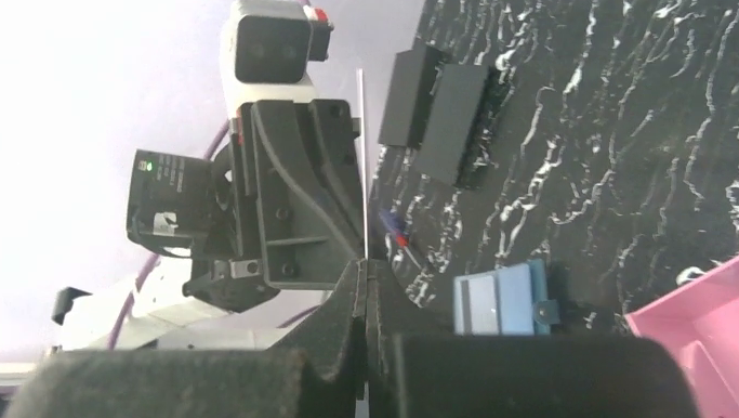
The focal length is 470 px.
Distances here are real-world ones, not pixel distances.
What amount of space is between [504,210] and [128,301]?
1.336 ft

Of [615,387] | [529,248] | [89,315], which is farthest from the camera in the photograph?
[529,248]

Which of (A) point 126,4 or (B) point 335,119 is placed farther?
(A) point 126,4

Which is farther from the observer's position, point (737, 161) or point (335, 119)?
point (737, 161)

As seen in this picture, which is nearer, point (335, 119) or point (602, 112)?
point (335, 119)

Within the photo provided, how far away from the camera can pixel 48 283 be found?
75.6 centimetres

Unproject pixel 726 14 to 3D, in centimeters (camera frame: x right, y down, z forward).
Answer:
(28.4, -15.5, 36.6)

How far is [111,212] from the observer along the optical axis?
0.760m

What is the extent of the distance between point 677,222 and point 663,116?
9.4cm

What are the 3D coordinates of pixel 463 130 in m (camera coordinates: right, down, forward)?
(0.122, -0.102, 0.608)

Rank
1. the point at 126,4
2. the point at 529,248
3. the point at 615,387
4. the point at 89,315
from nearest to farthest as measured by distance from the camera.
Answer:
the point at 615,387
the point at 89,315
the point at 529,248
the point at 126,4

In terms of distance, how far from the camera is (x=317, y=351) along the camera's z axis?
0.249ft

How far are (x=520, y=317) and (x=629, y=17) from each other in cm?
31.2

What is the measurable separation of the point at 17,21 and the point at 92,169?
221mm

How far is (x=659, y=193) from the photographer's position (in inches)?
15.46

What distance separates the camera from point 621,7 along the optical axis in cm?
45.2

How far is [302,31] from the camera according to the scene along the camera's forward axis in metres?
0.266

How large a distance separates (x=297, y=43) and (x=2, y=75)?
1.991ft

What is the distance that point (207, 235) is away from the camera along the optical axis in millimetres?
328

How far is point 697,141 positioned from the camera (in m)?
0.371

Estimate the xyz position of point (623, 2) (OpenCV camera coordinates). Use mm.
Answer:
(249, -201, 451)

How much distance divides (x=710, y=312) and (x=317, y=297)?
2.375 ft

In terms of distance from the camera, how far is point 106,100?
0.707 m
